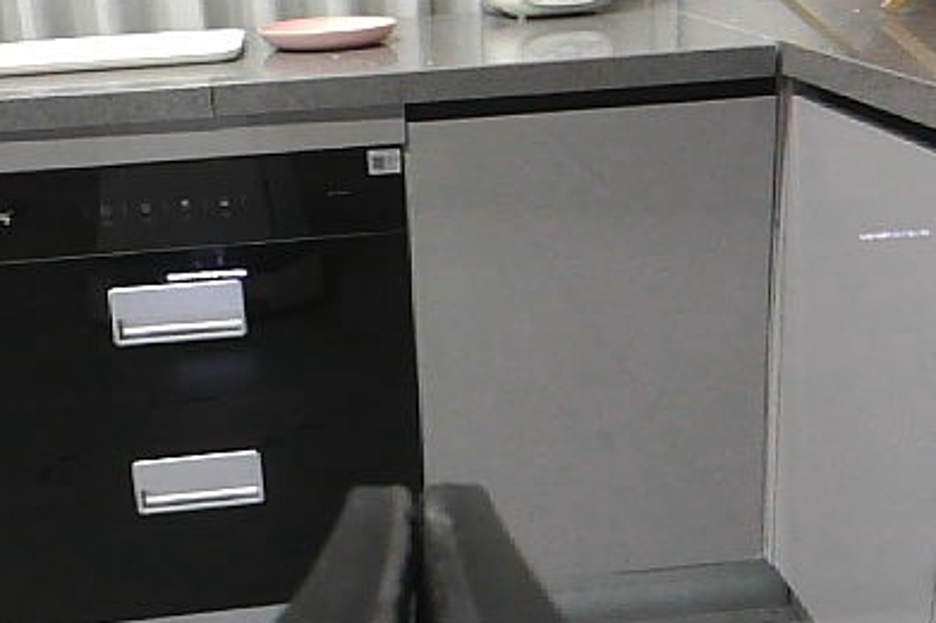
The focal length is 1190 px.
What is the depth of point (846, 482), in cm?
138.4
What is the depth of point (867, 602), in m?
1.351
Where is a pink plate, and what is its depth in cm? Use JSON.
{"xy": [341, 32], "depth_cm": 161.2}
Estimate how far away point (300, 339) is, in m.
1.526
